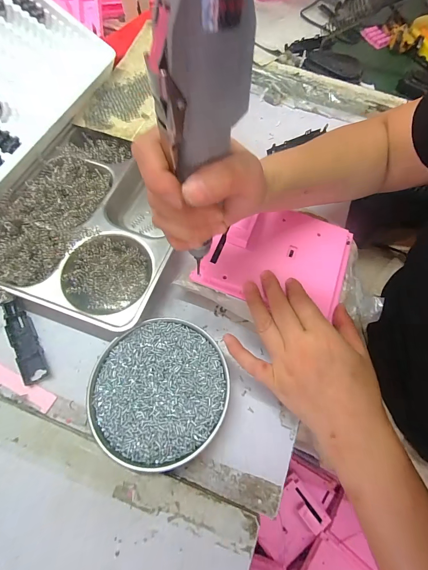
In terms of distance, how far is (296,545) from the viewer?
67.9 centimetres

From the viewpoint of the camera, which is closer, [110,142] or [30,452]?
[30,452]

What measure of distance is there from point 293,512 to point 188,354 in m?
0.61

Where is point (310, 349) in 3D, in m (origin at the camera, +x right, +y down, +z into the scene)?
(0.084, 0.053, 0.245)

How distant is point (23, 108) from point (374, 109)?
0.56 meters

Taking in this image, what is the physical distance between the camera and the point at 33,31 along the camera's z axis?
388 millimetres

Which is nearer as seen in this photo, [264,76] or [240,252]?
[240,252]

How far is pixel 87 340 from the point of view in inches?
13.31

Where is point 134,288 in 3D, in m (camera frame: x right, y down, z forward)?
(-0.091, 0.002, 0.344)

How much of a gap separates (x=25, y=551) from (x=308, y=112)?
65.8cm

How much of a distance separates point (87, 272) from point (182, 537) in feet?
0.89

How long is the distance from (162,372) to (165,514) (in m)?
0.12

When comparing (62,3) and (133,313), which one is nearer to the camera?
(133,313)

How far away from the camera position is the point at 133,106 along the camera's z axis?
1.380 feet

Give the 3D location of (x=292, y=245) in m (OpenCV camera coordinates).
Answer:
(0.093, -0.049, 0.327)

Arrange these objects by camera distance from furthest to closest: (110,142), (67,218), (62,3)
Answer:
(62,3) → (110,142) → (67,218)

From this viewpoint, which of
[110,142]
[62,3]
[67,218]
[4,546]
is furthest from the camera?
[62,3]

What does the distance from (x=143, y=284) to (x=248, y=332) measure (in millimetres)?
137

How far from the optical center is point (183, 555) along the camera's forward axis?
26.6cm

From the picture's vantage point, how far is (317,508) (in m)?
0.71

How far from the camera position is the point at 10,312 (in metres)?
0.34

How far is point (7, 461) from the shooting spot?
29.1cm

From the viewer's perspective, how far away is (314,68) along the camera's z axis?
1.665 feet
